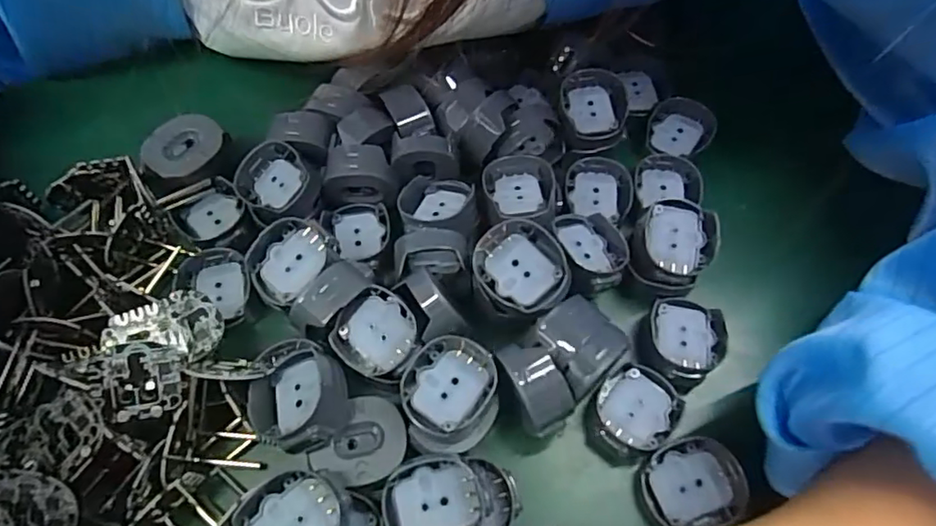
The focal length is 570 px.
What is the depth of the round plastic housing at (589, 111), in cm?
21.7
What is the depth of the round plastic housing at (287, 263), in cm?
19.1
